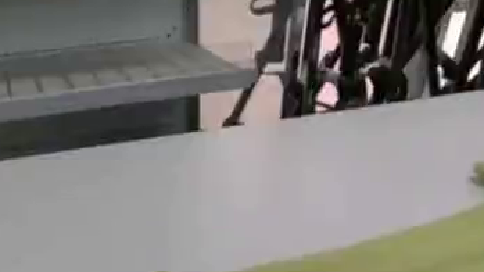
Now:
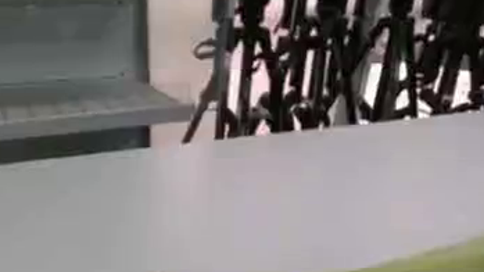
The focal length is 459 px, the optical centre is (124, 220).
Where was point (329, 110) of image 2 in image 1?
[405, 67]
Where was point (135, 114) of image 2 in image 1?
[183, 82]
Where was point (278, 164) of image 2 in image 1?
[398, 150]
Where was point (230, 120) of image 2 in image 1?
[293, 85]
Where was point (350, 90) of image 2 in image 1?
[434, 44]
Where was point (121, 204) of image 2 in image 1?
[199, 215]
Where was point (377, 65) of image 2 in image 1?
[468, 13]
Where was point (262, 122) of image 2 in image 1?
[326, 85]
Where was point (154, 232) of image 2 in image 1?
[255, 263]
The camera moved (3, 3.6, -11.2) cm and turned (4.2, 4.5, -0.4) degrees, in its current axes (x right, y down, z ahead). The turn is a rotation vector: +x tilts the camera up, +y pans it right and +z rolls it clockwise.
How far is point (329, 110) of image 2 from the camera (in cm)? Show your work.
In image 1: (405, 67)
Lens distortion: small
With the camera's turn undone = (405, 67) rotated by (-4.2, -4.5, 0.4) degrees = (353, 111)
Disparity in x = 353 - 329 = 24 px
Pixels from centre = 353 - 124 = 229 px
Depth = (focal length * move right - pixels from centre * move ahead) / disparity = (459 * 3 - 229 * (-11.2)) / 24 = (1377 - (-2564.8)) / 24 = 3941.8 / 24 = 164.2 cm
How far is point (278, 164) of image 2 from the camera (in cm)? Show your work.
In image 1: (398, 150)
Lens distortion: small
With the camera's turn undone = (398, 150) rotated by (-4.2, -4.5, 0.4) degrees = (350, 188)
Disparity in x = 350 - 278 = 72 px
Pixels from centre = 350 - 124 = 226 px
Depth = (focal length * move right - pixels from centre * move ahead) / disparity = (459 * 3 - 226 * (-11.2)) / 72 = (1377 - (-2531.2)) / 72 = 3908.2 / 72 = 54.3 cm
